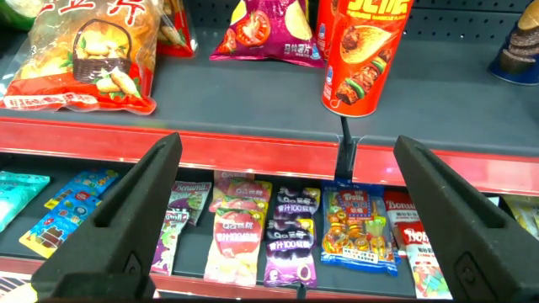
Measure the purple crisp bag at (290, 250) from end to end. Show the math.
Actual span: about 14.3 cm
Edges: (290, 220), (290, 284)
Span in pixels = 284 - 220 = 64 px
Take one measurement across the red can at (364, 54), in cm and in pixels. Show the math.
Actual span: about 6.1 cm
Edges: (331, 48), (390, 60)
Span in pixels = sqrt((390 - 331)^2 + (60 - 48)^2) = 60 px
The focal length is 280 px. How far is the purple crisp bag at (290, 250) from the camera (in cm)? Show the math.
Distance from the camera = focal length * actual span / span in pixels = 280 * 14.3 / 64 = 62.6 cm
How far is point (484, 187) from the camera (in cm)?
28.5
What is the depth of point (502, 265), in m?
0.071
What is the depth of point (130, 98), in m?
0.310
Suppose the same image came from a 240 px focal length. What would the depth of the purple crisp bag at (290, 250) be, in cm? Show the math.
Distance from the camera = focal length * actual span / span in pixels = 240 * 14.3 / 64 = 53.6 cm
